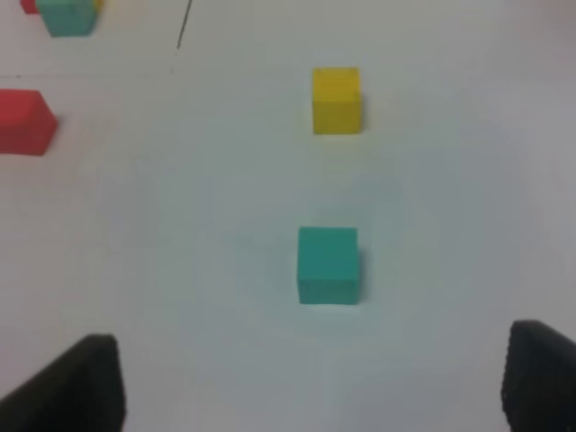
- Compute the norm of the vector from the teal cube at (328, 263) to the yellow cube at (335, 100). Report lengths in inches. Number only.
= 6.0
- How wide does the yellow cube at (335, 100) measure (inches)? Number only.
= 1.6
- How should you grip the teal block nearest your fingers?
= Squeeze it gently by opposite sides.
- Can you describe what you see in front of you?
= I see a pale, smooth surface with a few plain blocks in teal, yellow and red spread across it. Some of the blocks are grouped at the top left, partly cut off by the edge of the view. My dark gripper fingertips show at the lower left and lower right.
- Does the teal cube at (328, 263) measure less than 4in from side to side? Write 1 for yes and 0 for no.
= 1
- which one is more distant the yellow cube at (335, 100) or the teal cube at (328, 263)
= yellow cube
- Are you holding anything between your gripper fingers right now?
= No, the gripper fingers are apart and not holding anything.
